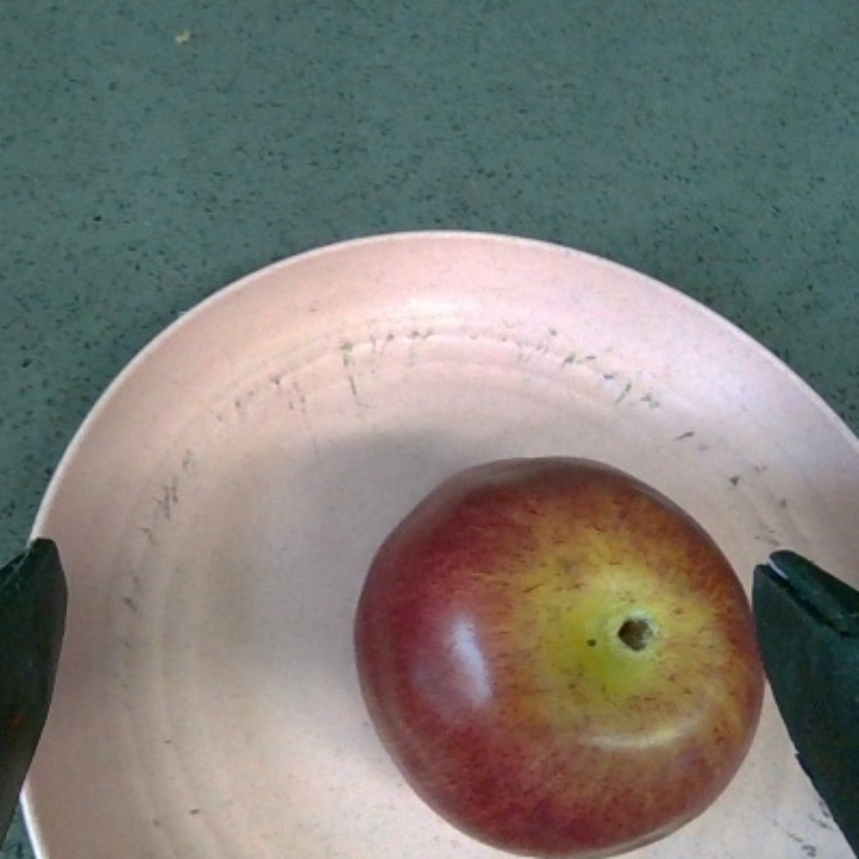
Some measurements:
Answer right or left: which side of the apple is the gripper on in the image?

Left

The apple doesn't move. Which way, right or left, does the plate at (x=220, y=580) need to travel in the image to reach it?

Right

Is the plate at (x=220, y=580) farther from the camera than the apple? Answer farther if so, closer if not.

Farther

